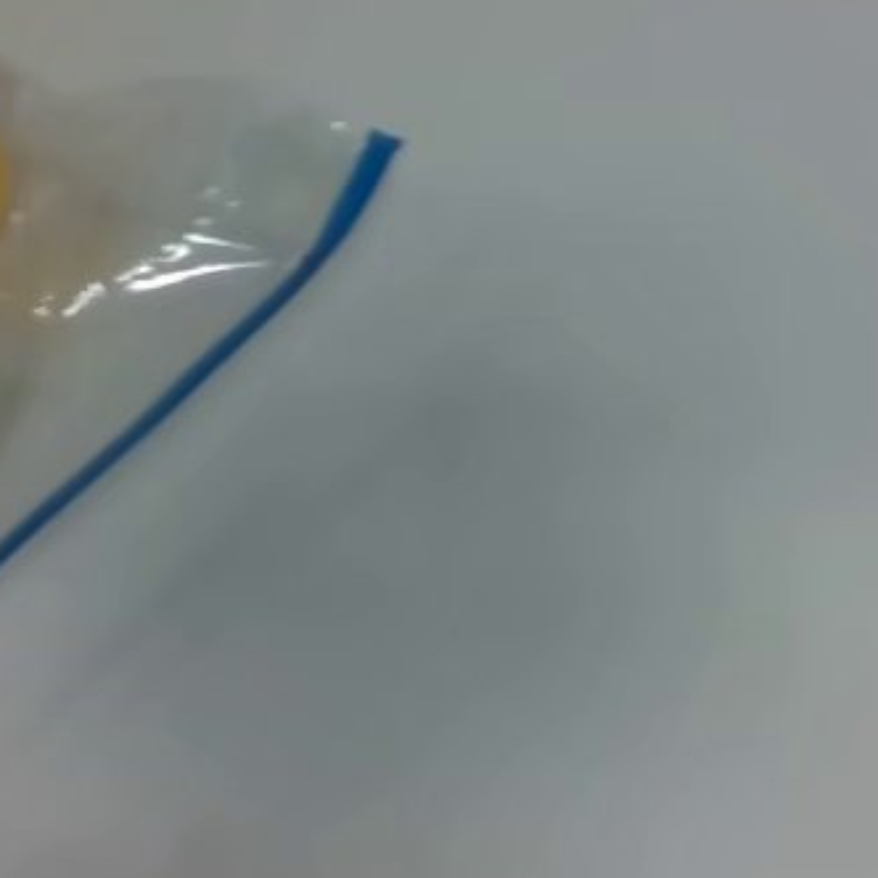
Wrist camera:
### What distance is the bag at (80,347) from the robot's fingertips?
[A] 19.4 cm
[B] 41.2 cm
[B]

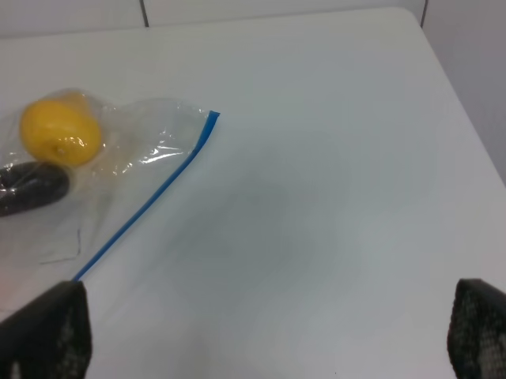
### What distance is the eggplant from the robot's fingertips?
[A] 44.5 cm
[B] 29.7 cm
[A]

